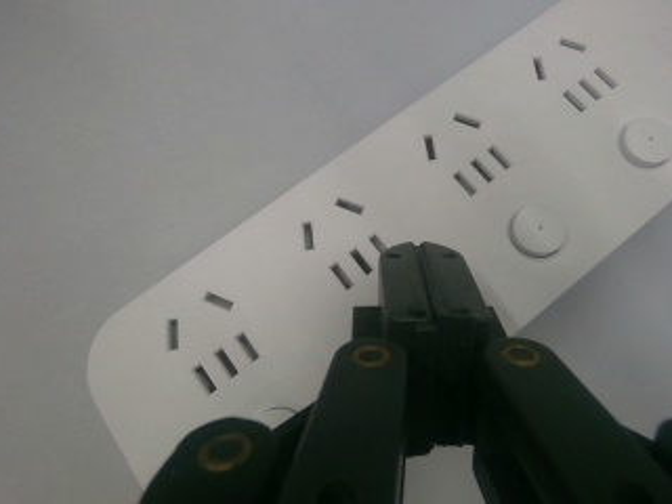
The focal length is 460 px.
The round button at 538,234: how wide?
About 1.4 cm.
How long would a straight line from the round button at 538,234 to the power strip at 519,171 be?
About 1.9 cm.
